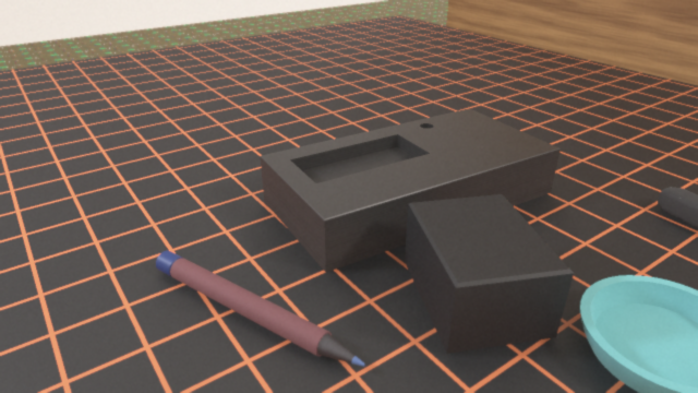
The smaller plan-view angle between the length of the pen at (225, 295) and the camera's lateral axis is 34 deg.
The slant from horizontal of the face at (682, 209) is 89 deg.
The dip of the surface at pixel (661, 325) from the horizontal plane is 0 deg.
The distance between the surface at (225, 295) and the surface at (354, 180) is 3.5 inches.
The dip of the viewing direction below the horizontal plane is 30 deg.
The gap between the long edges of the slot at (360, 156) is 1.3 inches.
